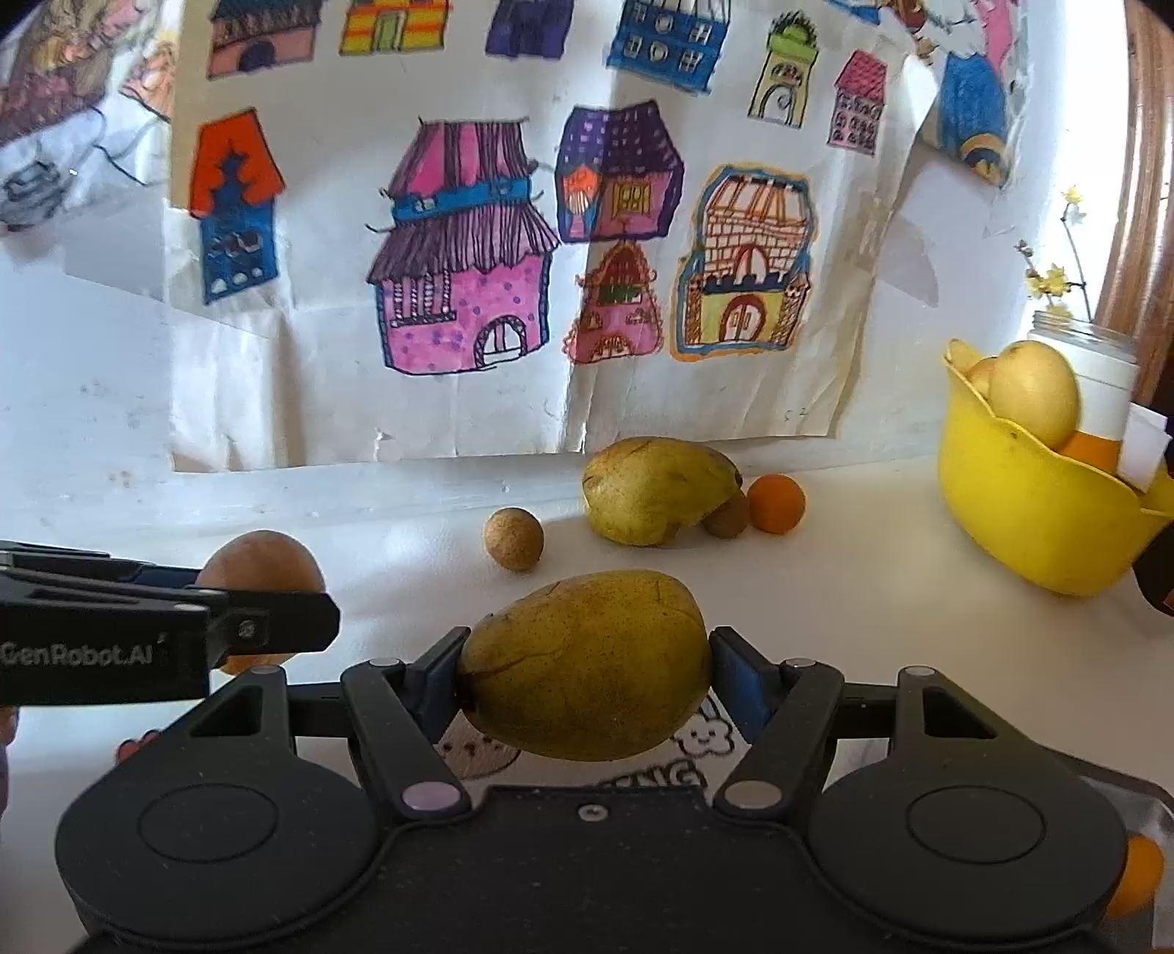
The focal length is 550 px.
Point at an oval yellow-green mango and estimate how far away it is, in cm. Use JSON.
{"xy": [593, 667], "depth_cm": 11.3}
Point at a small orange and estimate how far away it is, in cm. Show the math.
Pixel: (776, 498)
Edge pixels: (776, 474), (776, 533)
Size in pixels = 533 − 474 = 59 px
Actual size ≈ 3.2 cm
Distance = focal length × actual size / size in pixels = 550 × 3.2 / 59 = 29.8 cm
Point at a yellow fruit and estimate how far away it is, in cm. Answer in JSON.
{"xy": [1033, 382], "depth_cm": 20.3}
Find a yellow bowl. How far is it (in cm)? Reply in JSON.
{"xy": [1054, 518], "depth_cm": 22.0}
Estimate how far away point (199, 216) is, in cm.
15.7
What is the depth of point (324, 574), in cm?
22.7
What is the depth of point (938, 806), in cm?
4.7
